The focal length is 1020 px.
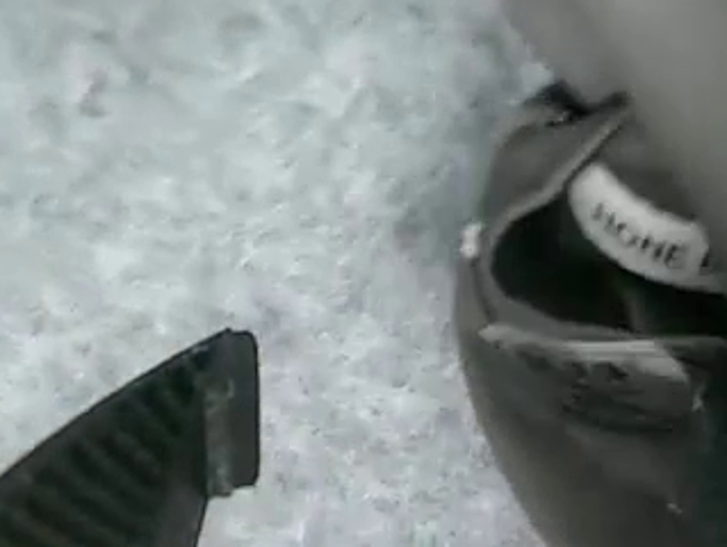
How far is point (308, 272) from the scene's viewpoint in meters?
0.157

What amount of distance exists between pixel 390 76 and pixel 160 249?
4.4 centimetres

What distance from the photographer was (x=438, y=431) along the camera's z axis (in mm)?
173

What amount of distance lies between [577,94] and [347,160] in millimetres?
34

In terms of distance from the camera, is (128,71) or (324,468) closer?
(128,71)

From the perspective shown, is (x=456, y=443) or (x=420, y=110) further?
(x=456, y=443)

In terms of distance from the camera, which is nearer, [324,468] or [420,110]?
[420,110]

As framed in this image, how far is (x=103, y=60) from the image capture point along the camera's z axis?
14.0cm

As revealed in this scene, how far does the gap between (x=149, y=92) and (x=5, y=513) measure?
6.7 cm

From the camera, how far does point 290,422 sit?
17.2 cm

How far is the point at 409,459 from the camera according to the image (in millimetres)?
176

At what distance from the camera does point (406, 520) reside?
183mm

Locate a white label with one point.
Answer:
(639, 229)

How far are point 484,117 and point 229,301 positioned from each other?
4.9 cm

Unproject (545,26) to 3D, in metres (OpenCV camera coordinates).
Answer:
(0.025, -0.034, 0.139)

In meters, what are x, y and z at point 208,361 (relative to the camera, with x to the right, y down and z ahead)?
(-0.019, 0.010, 0.124)

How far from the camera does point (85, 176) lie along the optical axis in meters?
0.149

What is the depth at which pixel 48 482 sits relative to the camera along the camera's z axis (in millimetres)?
100
